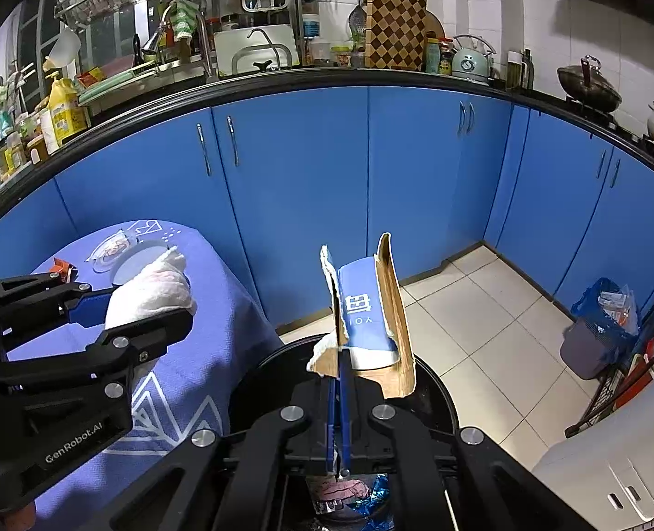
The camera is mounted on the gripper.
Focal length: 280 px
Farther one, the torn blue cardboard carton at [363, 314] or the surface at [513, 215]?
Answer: surface at [513, 215]
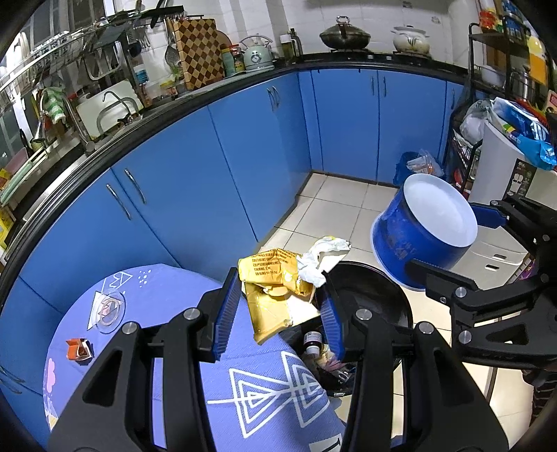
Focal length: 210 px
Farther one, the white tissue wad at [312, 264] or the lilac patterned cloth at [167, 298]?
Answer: lilac patterned cloth
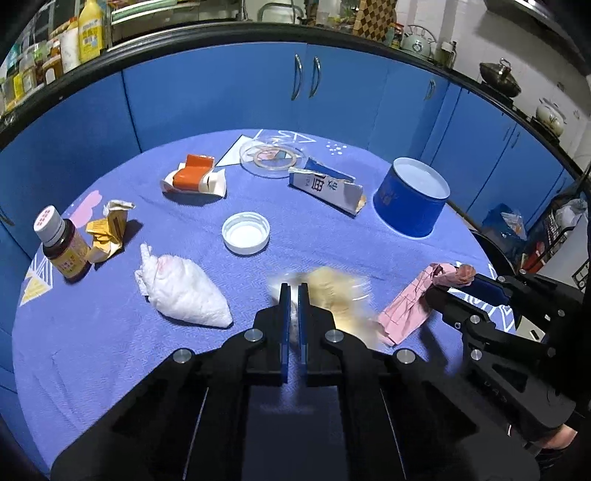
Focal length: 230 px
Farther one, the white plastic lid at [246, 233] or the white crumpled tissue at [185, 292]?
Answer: white plastic lid
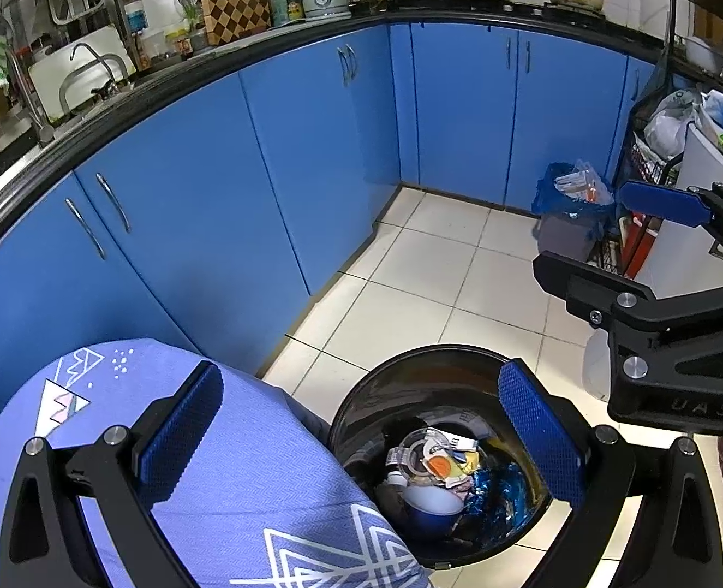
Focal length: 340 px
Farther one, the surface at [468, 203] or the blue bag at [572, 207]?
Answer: surface at [468, 203]
